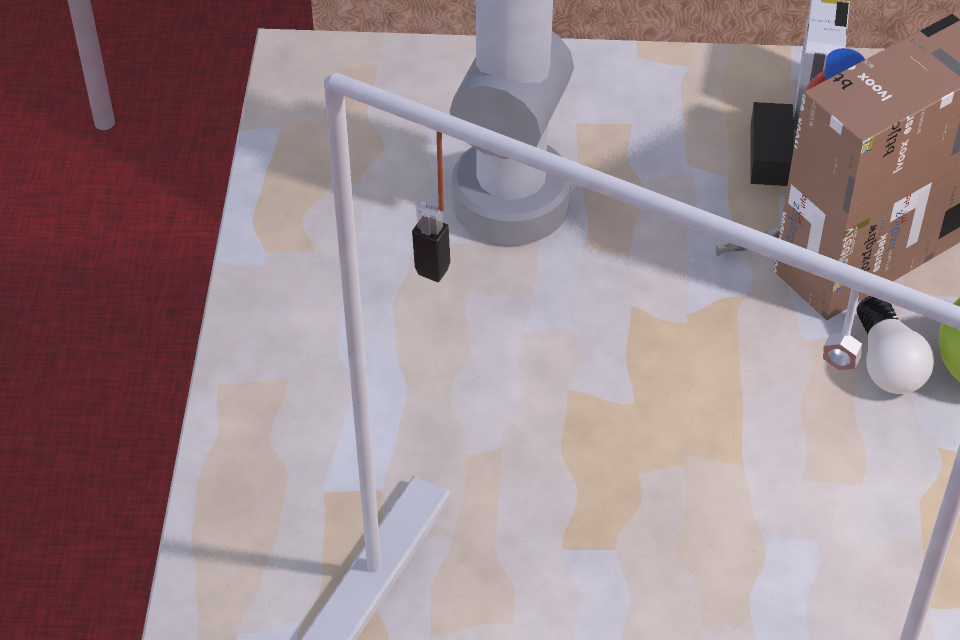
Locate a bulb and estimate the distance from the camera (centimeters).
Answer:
(894, 349), 139.8 centimeters

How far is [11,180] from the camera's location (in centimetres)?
260.8

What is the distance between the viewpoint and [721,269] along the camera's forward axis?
150.9 cm

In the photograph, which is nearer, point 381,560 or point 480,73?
point 381,560

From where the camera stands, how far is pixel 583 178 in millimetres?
933

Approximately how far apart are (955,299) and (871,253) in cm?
9.0

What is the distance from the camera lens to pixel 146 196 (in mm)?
2588

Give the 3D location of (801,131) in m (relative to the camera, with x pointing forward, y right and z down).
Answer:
(1.387, 0.228, -0.134)

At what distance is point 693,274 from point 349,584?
383 millimetres

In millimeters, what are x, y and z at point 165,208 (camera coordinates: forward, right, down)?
(2573, -415, -147)

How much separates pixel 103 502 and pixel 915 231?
1.145 m

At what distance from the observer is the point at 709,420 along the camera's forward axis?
141.5 cm

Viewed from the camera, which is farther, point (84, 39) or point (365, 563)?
point (84, 39)

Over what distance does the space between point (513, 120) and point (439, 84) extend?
233mm

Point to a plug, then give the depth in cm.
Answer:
(431, 243), 101.9 cm

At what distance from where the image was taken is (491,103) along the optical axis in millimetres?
1421

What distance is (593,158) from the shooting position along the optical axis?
1.587m

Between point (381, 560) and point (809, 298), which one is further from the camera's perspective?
point (809, 298)

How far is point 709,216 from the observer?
913mm
